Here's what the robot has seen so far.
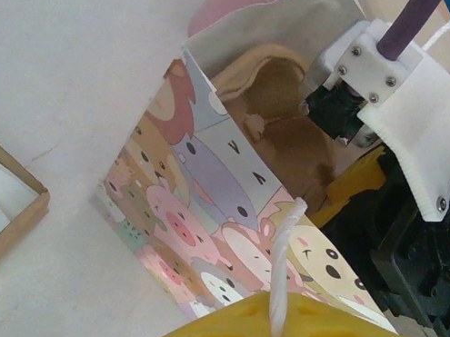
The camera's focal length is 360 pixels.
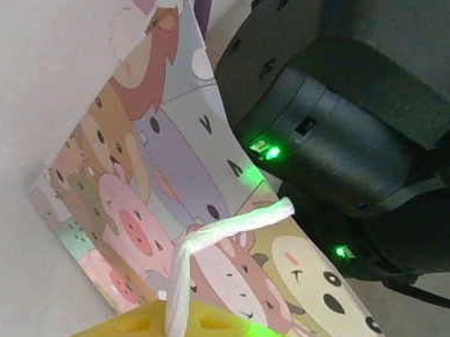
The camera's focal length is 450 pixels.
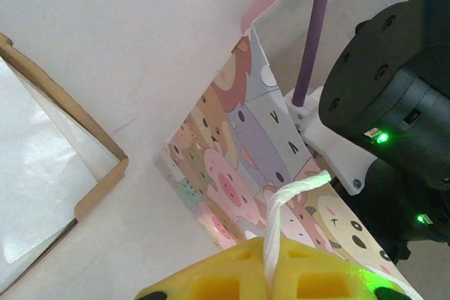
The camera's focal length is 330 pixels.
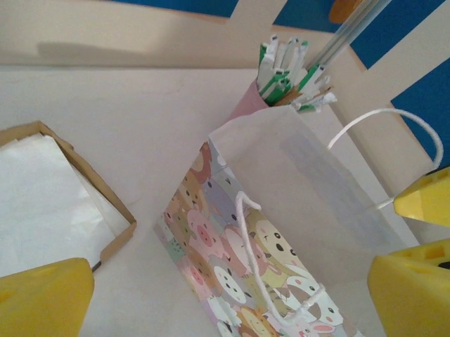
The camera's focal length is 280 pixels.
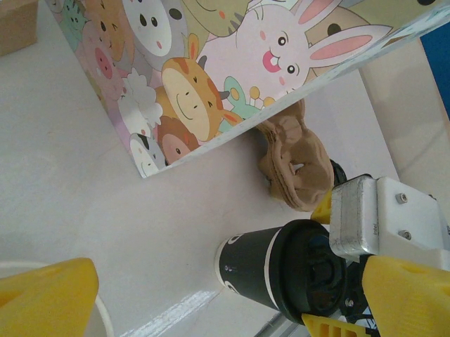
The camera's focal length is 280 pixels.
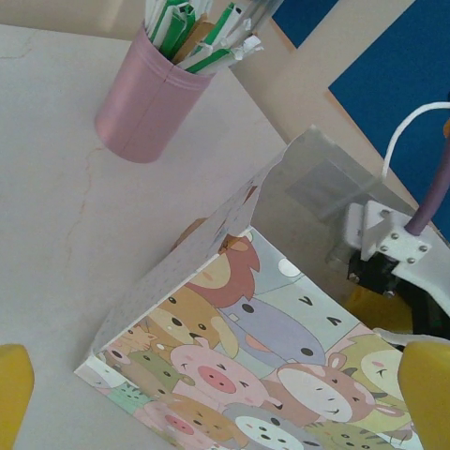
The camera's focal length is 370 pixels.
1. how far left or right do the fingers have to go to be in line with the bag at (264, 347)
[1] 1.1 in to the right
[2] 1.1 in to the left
[1]
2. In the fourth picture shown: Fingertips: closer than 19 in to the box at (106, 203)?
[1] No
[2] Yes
[2]
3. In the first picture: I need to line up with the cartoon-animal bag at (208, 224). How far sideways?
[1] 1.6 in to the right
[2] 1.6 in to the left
[2]
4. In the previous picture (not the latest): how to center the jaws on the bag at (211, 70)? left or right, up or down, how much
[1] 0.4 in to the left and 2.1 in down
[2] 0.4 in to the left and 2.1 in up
[2]
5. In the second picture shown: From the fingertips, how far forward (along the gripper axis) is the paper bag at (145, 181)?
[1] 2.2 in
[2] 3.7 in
[2]
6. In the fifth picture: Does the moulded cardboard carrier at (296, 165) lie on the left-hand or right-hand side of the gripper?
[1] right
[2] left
[1]
